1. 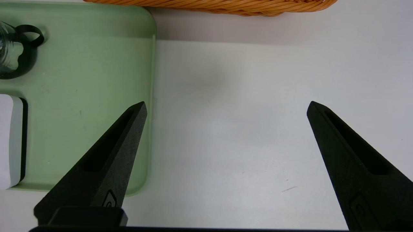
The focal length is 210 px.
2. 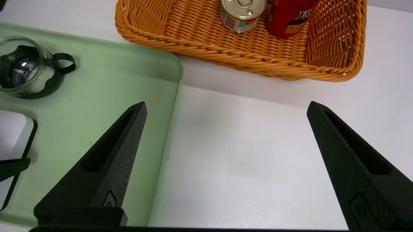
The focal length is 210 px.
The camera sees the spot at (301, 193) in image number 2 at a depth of 287 mm.
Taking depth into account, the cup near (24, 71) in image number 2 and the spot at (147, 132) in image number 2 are 199 mm apart.
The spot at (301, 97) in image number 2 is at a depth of 321 mm.
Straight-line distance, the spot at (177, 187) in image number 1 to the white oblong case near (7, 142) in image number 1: 232 mm.
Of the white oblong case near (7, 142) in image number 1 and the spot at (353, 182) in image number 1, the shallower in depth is the spot at (353, 182) in image number 1.
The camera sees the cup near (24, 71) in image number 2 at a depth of 299 mm.
